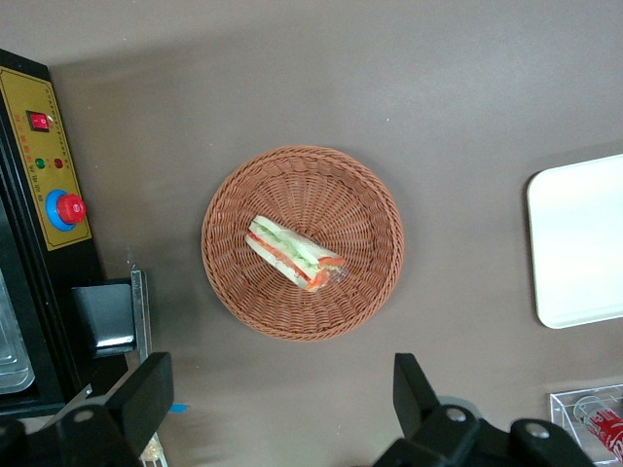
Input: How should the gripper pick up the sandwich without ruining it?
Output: Grip it gently across its narrow sides so the soft bread and filling aren't squashed.
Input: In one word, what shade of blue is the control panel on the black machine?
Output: Yellow
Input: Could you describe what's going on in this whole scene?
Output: A grey surface is seen from above, with a round woven basket in the middle holding a piece of food. A black machine with a yellow control panel stands on the left, a pale rectangular tray lies on the right, and a clear container with a red-labelled item is at the lower right. Dark gripper parts show along the bottom edge.
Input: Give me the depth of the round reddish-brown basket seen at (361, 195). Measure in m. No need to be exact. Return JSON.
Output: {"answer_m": 0.56}
